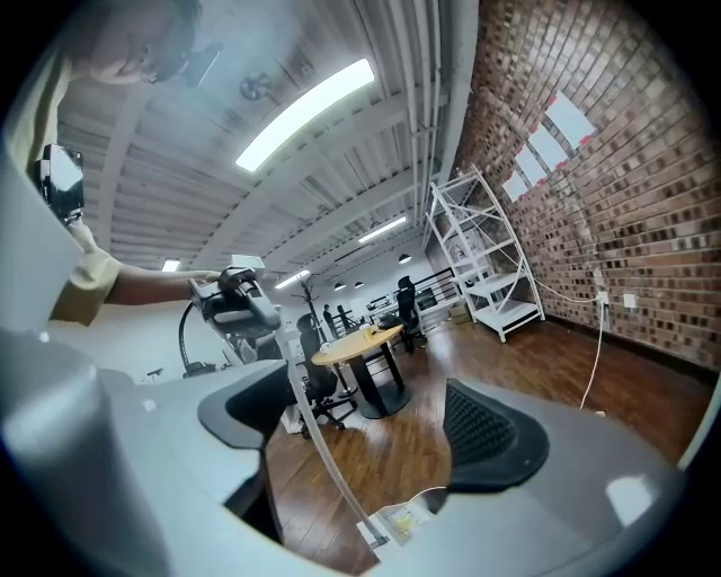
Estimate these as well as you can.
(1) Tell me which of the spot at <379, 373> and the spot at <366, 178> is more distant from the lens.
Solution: the spot at <366, 178>
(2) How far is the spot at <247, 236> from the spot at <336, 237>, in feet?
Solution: 7.5 feet
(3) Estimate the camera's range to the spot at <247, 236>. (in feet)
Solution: 8.9 feet
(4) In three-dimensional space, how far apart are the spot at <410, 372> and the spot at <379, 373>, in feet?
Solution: 1.7 feet
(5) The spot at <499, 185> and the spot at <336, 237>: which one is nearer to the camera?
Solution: the spot at <499, 185>
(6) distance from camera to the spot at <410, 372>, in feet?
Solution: 6.3 feet
